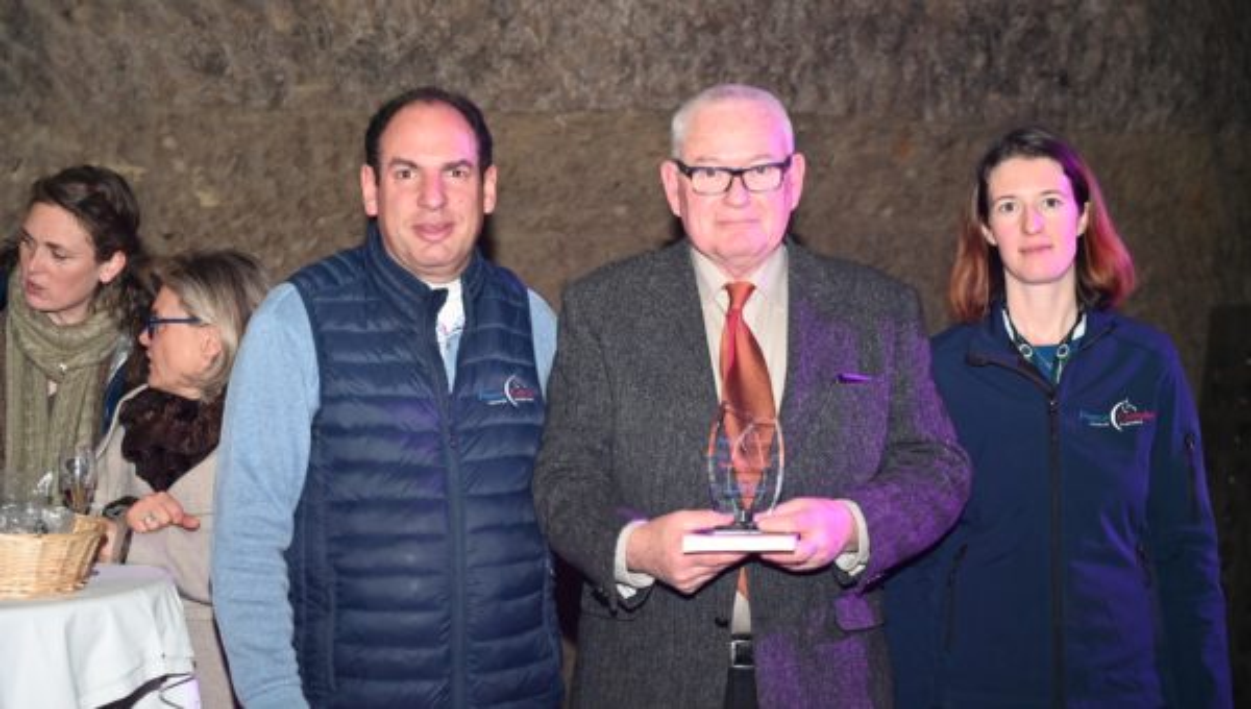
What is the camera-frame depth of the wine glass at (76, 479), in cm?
351.6
